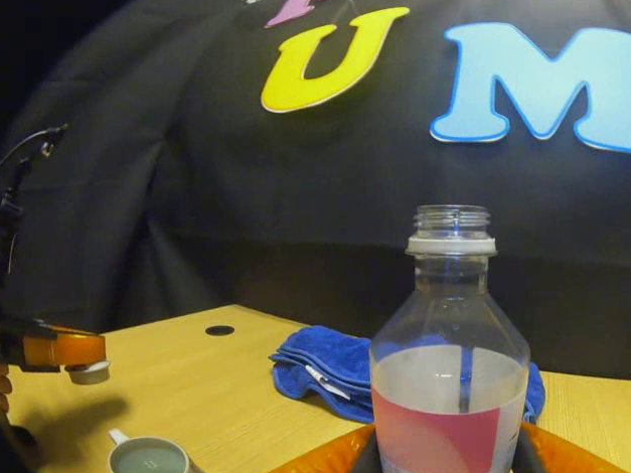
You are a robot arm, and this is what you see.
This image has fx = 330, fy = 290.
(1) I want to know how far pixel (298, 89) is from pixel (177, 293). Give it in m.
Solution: 0.667 m
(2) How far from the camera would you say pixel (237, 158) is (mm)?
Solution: 734 mm
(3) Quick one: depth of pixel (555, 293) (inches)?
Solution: 12.7 in
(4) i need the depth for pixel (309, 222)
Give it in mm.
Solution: 581 mm
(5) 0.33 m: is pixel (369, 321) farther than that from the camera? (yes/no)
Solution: yes
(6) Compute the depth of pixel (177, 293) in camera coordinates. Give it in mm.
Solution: 889 mm
